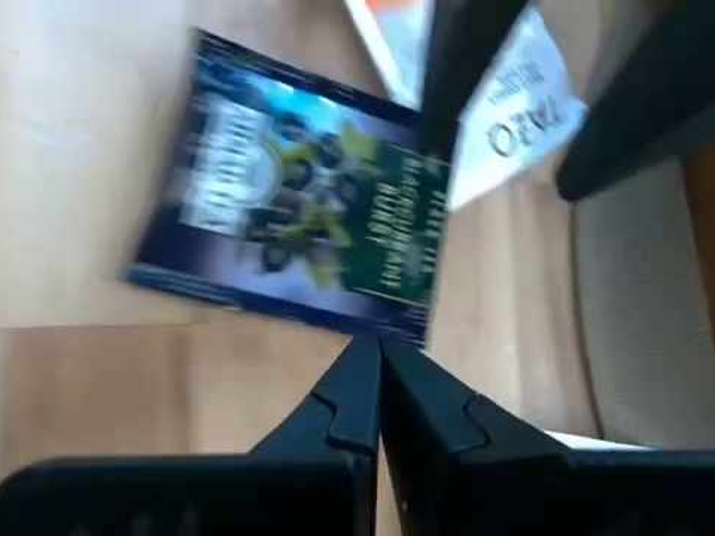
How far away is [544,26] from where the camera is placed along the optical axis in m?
0.164

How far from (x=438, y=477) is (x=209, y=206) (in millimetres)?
81

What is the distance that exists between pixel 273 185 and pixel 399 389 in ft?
0.209

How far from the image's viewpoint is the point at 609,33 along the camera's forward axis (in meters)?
0.177

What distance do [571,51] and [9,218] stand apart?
17.7 cm

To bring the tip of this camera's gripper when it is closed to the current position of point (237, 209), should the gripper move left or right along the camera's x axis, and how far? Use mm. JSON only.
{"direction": "left", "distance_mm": 36}

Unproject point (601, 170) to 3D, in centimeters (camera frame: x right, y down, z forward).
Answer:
(5.5, -2.2, 11.2)

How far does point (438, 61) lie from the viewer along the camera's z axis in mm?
92

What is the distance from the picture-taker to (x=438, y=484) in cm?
6.4

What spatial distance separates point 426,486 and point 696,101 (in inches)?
3.44

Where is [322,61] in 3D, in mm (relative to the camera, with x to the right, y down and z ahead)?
(-10, -58, 136)

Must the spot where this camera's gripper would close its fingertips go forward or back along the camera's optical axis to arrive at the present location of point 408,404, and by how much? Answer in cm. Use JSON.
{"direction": "back", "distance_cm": 3.3}

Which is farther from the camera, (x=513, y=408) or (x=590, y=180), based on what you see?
(x=513, y=408)

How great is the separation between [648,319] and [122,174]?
0.168 m

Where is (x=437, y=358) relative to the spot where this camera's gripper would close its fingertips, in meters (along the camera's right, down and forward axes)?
(0.016, 0.006, 0.027)

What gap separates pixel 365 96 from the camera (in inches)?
5.24

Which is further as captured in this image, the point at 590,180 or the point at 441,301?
the point at 441,301

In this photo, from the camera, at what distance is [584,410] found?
0.152 meters

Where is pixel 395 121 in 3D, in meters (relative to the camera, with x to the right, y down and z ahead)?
(0.011, -0.041, 0.135)

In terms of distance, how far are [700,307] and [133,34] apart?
0.657 feet

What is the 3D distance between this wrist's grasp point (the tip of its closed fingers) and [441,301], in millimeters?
36

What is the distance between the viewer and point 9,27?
10.8 centimetres

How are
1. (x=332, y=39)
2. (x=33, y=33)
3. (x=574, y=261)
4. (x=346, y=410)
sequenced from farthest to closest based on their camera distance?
(x=574, y=261)
(x=332, y=39)
(x=33, y=33)
(x=346, y=410)

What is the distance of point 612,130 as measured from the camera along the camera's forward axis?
0.364 ft

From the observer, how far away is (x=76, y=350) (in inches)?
4.14

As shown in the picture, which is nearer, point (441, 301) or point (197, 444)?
point (197, 444)

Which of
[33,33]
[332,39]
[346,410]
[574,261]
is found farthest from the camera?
[574,261]
